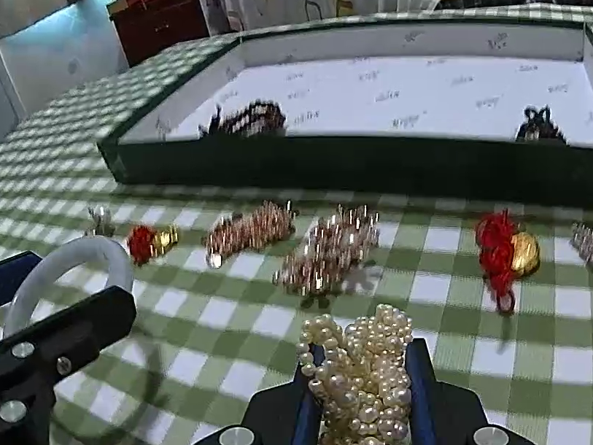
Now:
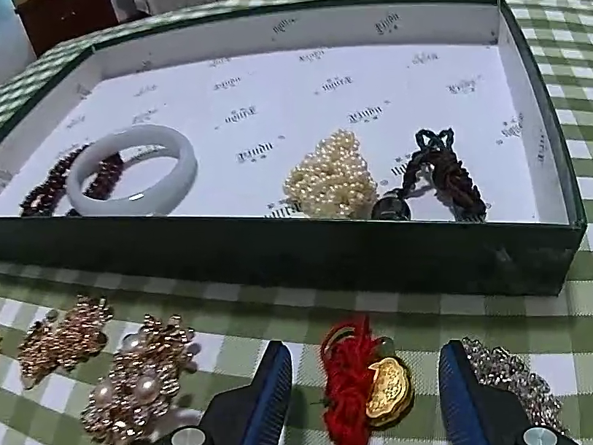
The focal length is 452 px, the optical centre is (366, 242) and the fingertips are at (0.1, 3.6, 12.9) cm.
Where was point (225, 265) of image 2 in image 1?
[399, 178]
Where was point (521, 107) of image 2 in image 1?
out of view
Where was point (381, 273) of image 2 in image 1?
[513, 185]
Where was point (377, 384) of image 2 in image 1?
[517, 247]
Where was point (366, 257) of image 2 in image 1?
[497, 174]
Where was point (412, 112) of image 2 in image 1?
[521, 102]
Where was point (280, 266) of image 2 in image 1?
[437, 181]
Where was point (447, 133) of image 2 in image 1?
[545, 110]
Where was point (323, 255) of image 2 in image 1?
[467, 167]
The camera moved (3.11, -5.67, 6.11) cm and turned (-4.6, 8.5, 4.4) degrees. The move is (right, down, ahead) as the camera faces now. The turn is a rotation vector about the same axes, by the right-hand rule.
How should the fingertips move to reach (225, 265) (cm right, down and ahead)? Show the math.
Match in image 1: (399, 178)
Lens distortion: small
Without the rotation = (399, 178) rotated by (4.6, -8.5, -4.4) degrees = (325, 141)
Parallax in y = 141 - 265 = -124 px
Pixels from centre = 141 - 242 = -101 px
Depth = (focal length * move down - pixels from centre * move ahead) / parallax = (452 * (-5.67) - (-101) * 6.11) / (-124) = (-2562.84 - (-617.11)) / (-124) = -1945.73 / (-124) = 15.7 cm
Right of the camera ~ -5.1 cm
Down from the camera ~ 0.8 cm
Offset = (right, down, depth) - fingertips = (-5.1, 0.8, 15.7) - (0.1, 3.6, 12.9) = (-5.2, -2.8, 2.8) cm
Between the fingers? no
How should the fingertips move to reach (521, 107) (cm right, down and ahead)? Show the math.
Match in image 1: out of view, so can't triangulate
Depth ~ 20.4 cm
Right of the camera ~ 7.6 cm
Down from the camera ~ -6.6 cm
Offset = (right, down, depth) - fingertips = (7.6, -6.6, 20.4) - (0.1, 3.6, 12.9) = (7.5, -10.2, 7.5) cm
Between the fingers? no
